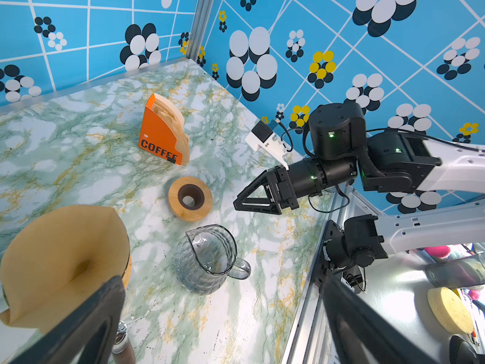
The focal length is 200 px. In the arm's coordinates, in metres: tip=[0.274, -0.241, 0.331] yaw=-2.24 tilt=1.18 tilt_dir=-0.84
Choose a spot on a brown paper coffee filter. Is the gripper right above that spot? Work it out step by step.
Brown paper coffee filter: at (60, 258)
Spot straight below the gripper: (147, 328)
Offset right in the picture ≈ -0.112 m
Offset up in the picture ≈ 0.047 m
Picture right, in the arm's axes = (cos(yaw), sin(yaw)) = (cos(-2.24), sin(-2.24)) = (-0.620, -0.784)
Picture up, in the arm's axes = (-sin(yaw), cos(yaw)) = (0.784, -0.620)
Move = offset right × picture right + offset up × picture up = -0.112 × (-0.620, -0.784) + 0.047 × (0.784, -0.620) = (0.106, 0.059) m
Goal = tip + move = (0.274, -0.241) + (0.106, 0.059) = (0.380, -0.182) m
Distance to move = √(0.106² + 0.059²) = 0.121 m
Lined up (within 0.02 m)? 0.121 ≥ 0.02, so no
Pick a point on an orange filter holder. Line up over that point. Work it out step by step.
Orange filter holder: at (163, 132)
Spot straight below the gripper: (147, 328)
Offset right in the picture ≈ -0.042 m, after correcting for the viewing angle (in raw pixels, the point is right of the landing spot)
Offset up in the picture ≈ 0.319 m
Picture right, in the arm's axes = (cos(yaw), sin(yaw)) = (cos(-2.24), sin(-2.24)) = (-0.620, -0.784)
Picture up, in the arm's axes = (-sin(yaw), cos(yaw)) = (0.784, -0.620)
Move = offset right × picture right + offset up × picture up = -0.042 × (-0.620, -0.784) + 0.319 × (0.784, -0.620) = (0.276, -0.165) m
Goal = tip + move = (0.274, -0.241) + (0.276, -0.165) = (0.550, -0.406) m
Distance to move = √(0.276² + (-0.165)²) = 0.322 m
Lined up already (within 0.02 m)? 0.322 ≥ 0.02, so no
